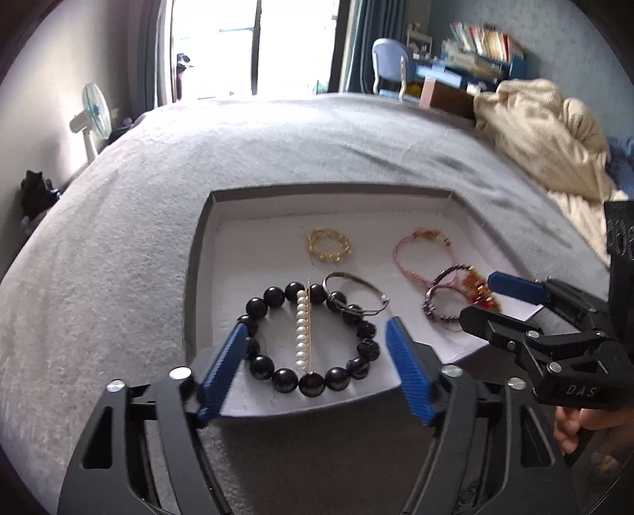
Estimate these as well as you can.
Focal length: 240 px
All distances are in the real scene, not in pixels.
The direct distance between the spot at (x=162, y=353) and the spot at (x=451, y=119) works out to 124.9 cm.
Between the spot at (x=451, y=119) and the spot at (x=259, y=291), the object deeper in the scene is the spot at (x=451, y=119).
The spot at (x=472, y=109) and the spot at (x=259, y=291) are 137.1 cm apart.
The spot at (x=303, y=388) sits 11.7 cm from the camera.
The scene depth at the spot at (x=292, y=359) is 13.9 cm.
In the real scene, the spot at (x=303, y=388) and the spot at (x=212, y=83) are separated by 290.3 cm, point to point.
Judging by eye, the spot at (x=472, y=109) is 88.8 cm from the camera.
